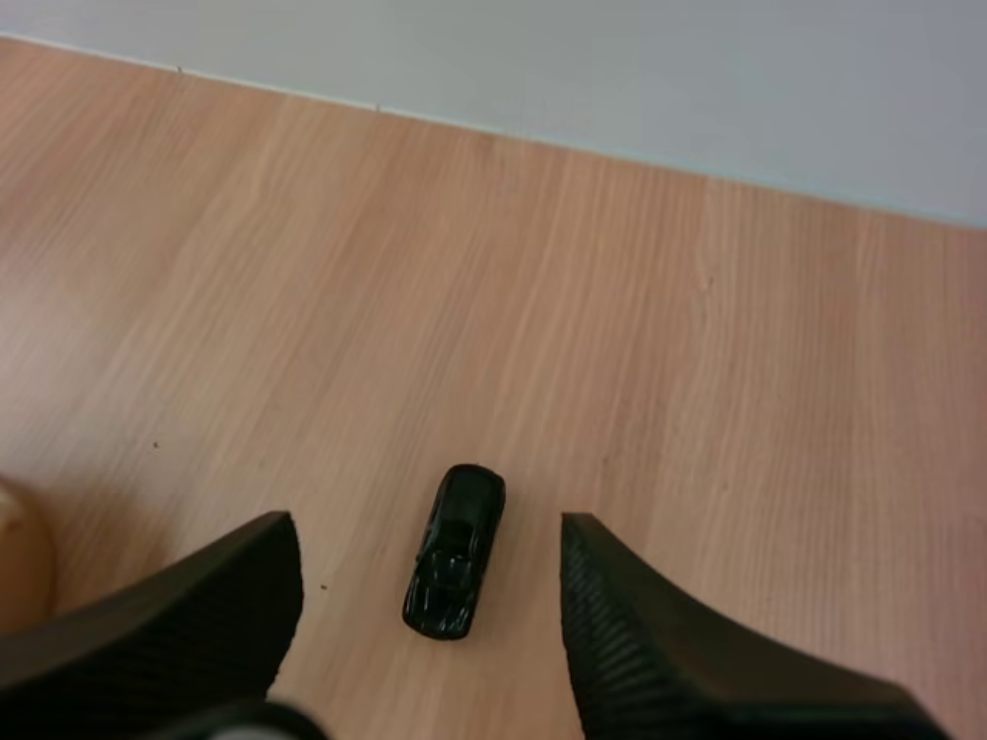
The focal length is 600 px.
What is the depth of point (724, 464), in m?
0.27
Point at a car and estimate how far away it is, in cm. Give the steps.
Location: (455, 549)
Opposite edges: (430, 637), (478, 467)
Size in pixels = √((478 − 430)² + (637 − 467)²) = 177 px
Real size ≈ 6.7 cm
Distance = focal length × real size ÷ size in pixels = 600 × 6.7 ÷ 177 = 22.7 cm
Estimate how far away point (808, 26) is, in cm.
25.8
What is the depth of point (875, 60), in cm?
26.2
